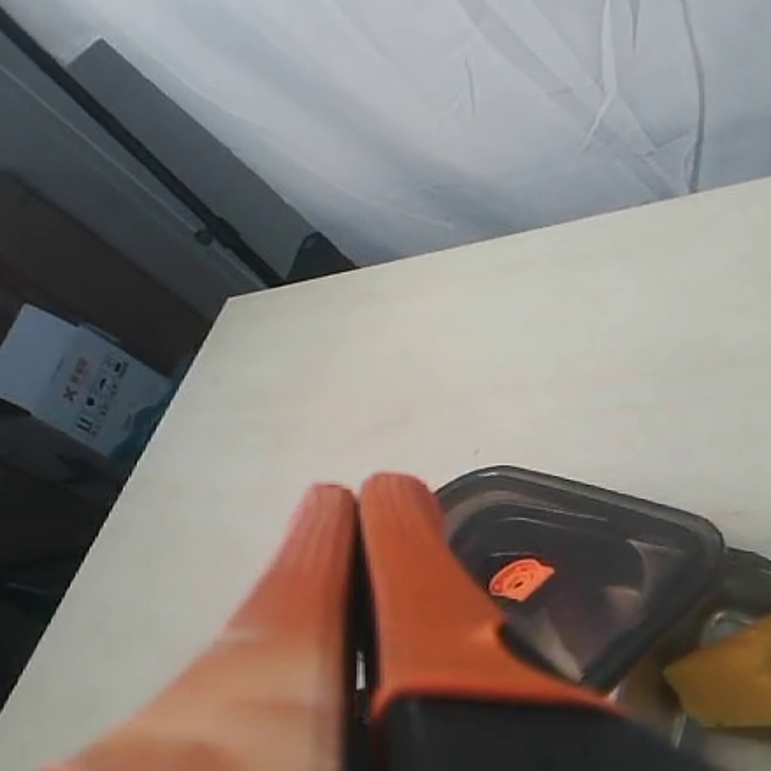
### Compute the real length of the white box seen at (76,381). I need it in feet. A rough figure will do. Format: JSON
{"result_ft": 1}

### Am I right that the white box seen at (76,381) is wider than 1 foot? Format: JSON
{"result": false}

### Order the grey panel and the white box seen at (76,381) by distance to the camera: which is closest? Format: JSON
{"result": "grey panel"}

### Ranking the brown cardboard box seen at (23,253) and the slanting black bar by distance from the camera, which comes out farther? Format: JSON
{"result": "brown cardboard box"}

